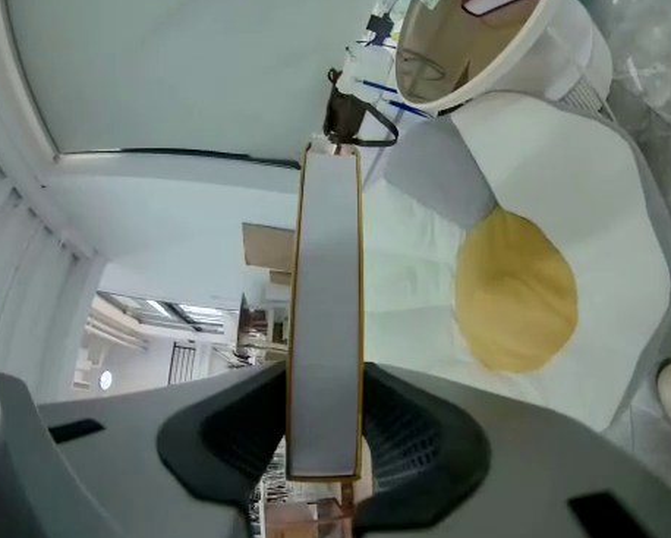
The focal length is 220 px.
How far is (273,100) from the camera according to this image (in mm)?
984

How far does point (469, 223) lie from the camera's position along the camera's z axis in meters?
0.58

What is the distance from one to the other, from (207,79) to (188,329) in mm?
6531

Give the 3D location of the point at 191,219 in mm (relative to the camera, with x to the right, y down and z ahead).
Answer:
(-1067, -362, 1445)

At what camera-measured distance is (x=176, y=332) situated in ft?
18.52

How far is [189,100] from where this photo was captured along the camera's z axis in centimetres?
90.2

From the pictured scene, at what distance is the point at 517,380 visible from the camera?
0.38 m

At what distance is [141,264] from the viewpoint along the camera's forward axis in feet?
6.61

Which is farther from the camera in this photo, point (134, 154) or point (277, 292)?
point (277, 292)

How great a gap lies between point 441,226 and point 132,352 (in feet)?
27.38

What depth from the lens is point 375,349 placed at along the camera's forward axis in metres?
0.70

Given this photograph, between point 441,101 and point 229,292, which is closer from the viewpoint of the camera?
point 441,101

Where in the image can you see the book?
(330, 299)

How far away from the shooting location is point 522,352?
390 mm

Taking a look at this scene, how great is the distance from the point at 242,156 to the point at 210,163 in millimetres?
216

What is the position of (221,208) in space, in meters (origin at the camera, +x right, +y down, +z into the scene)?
(-0.772, -0.405, 1.378)

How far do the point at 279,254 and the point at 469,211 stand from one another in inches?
62.85

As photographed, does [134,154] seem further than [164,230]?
No
